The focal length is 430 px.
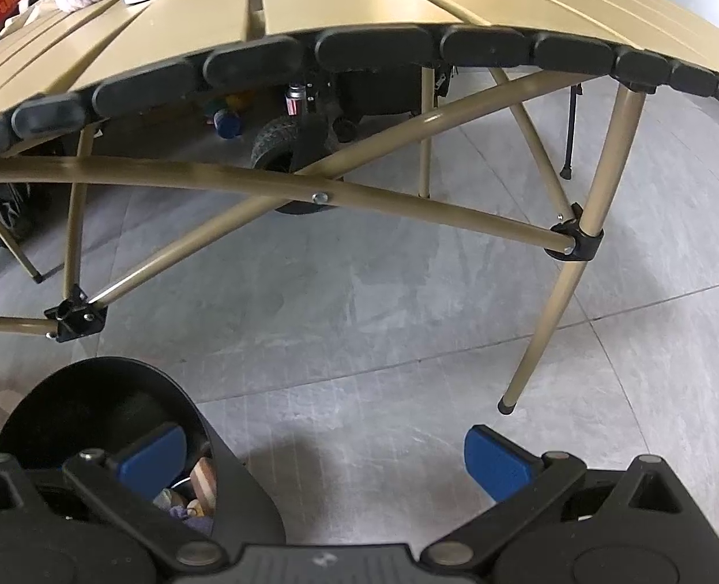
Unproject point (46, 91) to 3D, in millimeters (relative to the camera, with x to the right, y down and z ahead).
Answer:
(-90, -62, 91)

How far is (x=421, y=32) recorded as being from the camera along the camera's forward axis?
96 millimetres

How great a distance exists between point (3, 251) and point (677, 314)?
150.2cm

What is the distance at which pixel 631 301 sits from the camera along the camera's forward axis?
64.1cm

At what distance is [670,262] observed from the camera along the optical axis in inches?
27.38

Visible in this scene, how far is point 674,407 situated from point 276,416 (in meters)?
0.605

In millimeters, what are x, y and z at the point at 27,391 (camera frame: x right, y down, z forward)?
(-577, 163, 568)

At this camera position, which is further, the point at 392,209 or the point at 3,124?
the point at 392,209

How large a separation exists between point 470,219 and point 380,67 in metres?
0.176

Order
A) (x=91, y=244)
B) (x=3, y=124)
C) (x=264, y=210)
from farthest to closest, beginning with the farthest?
(x=91, y=244)
(x=264, y=210)
(x=3, y=124)

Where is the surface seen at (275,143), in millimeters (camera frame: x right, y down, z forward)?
(-138, -253, 685)

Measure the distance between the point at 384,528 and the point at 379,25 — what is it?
49.6cm

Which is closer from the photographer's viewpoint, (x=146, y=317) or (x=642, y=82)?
(x=642, y=82)

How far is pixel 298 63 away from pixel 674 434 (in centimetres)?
67.9

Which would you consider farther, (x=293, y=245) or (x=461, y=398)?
(x=293, y=245)

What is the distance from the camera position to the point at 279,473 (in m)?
0.496

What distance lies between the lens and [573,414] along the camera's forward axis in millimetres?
526

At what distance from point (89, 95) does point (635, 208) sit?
99.0 cm

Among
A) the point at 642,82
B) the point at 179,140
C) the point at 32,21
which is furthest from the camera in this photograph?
the point at 179,140

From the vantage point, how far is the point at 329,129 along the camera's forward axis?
677 mm

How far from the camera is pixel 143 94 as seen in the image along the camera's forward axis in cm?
9.4

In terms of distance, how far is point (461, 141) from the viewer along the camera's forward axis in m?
0.946

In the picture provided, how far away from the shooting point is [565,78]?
8.02 inches
